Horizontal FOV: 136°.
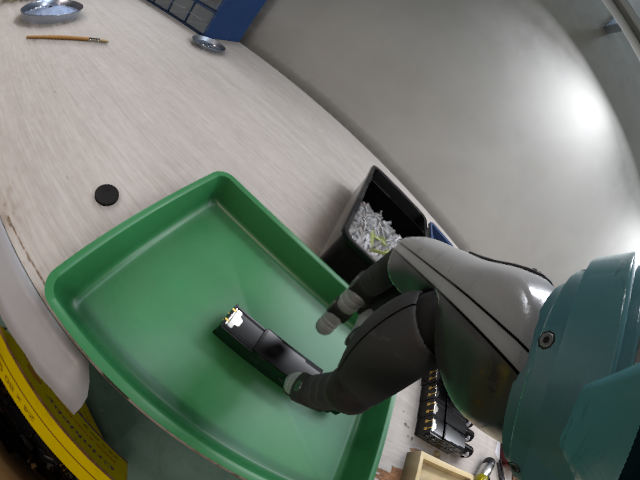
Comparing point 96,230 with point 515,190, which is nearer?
point 96,230

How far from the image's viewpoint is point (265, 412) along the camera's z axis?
17.2 centimetres

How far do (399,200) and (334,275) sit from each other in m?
0.251

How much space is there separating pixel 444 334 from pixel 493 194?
770 mm

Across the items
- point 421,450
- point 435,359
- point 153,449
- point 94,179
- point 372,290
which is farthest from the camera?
point 153,449

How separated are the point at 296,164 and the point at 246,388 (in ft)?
1.078

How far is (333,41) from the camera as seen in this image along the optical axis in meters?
0.601

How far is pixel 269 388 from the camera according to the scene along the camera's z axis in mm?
187

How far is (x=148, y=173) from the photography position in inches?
8.90

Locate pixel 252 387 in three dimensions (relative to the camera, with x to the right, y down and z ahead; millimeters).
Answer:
(-51, 112, 179)

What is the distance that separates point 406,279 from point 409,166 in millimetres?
687

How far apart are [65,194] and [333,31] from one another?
73.3 centimetres

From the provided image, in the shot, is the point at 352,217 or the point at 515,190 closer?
the point at 352,217

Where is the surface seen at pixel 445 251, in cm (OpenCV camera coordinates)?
(4.8, 0.4, 9.4)

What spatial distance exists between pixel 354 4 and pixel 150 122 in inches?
24.89

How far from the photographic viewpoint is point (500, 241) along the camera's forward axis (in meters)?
0.712

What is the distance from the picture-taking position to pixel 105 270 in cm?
15.0

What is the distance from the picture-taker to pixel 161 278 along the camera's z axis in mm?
182

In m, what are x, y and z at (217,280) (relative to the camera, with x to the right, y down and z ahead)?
(-0.087, 0.034, 0.215)

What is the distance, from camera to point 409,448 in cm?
22.7

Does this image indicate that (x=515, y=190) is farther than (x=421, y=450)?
Yes

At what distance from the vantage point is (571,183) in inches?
20.96

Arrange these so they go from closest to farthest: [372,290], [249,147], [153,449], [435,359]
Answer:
[435,359], [372,290], [249,147], [153,449]
